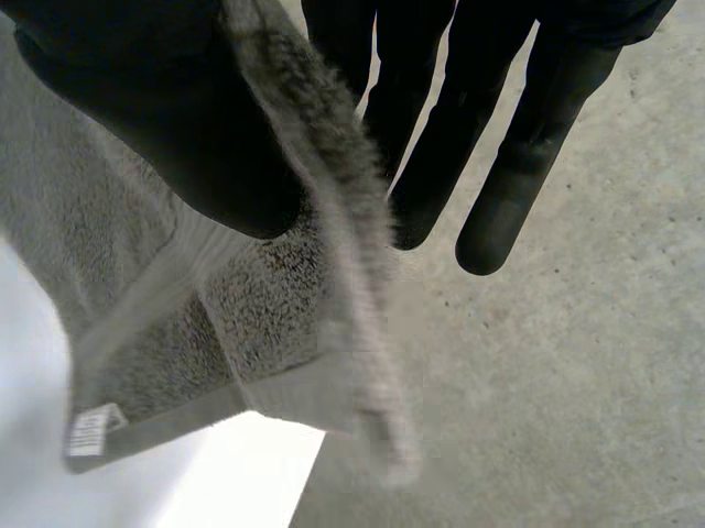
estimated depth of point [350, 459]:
889 mm
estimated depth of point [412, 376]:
797 mm
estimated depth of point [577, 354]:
712 mm
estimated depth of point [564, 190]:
640 mm
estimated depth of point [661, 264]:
640 mm
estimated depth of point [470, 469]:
831 mm
